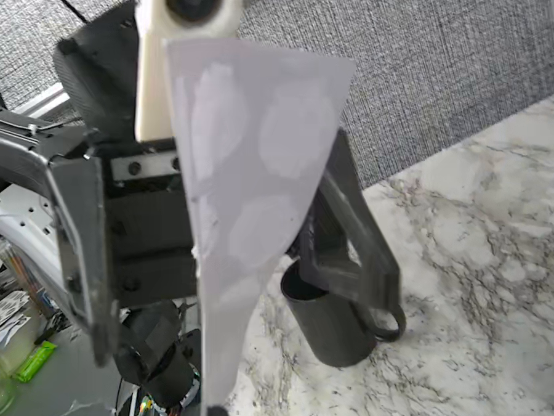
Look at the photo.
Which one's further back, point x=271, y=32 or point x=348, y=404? Point x=271, y=32.
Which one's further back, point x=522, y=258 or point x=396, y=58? Point x=396, y=58.
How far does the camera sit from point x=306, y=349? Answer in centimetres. 55.4 cm.
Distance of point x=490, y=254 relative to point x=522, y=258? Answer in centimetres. 3.3 cm.
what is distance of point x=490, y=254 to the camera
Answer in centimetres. 56.6 cm.
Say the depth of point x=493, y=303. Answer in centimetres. 50.6 cm.
